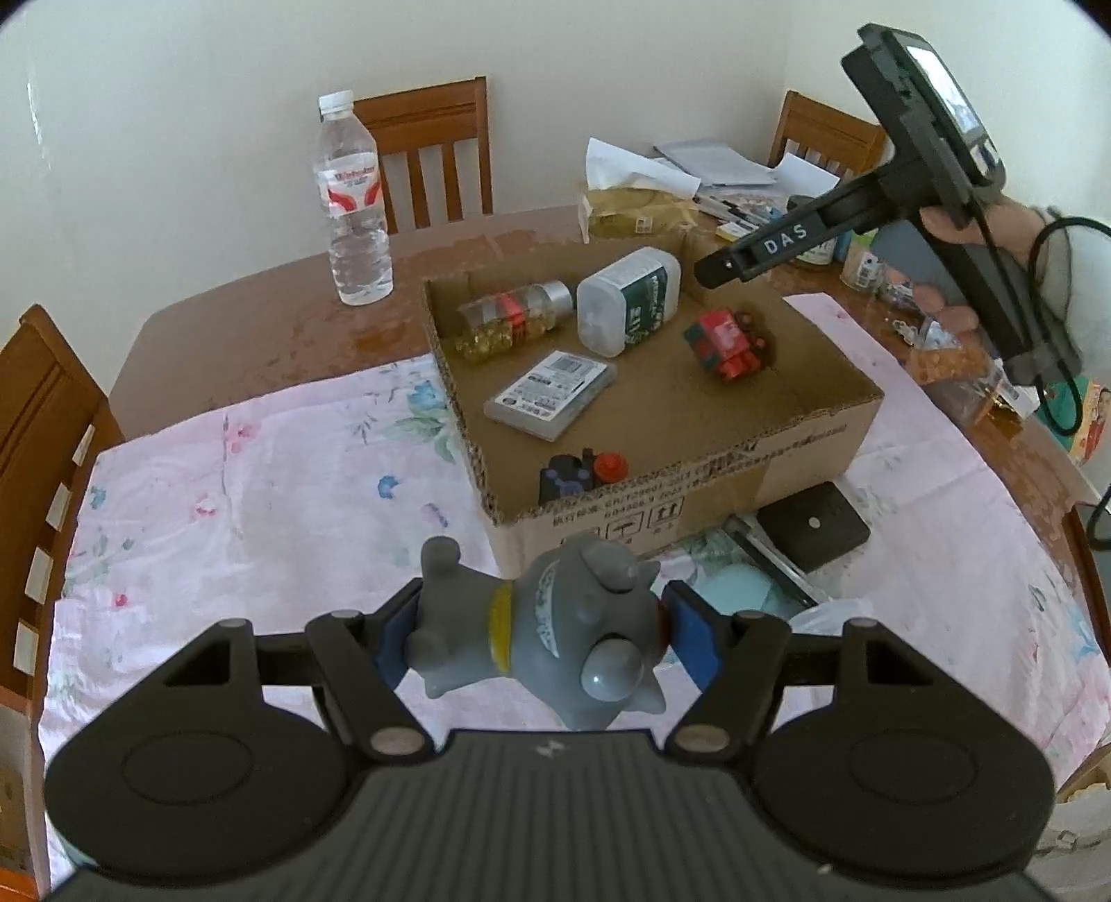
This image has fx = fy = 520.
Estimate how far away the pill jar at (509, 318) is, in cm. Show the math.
Actual size ≈ 4.3 cm
Endpoints: (499, 293), (521, 344)
Size in the image = sqrt((521 - 499)^2 + (344 - 293)^2) = 56 px
Depth = focal length * actual size / size in the image = 520 * 4.3 / 56 = 39.9 cm
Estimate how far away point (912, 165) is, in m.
0.14
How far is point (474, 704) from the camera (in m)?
0.24
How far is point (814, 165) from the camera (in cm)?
114.0
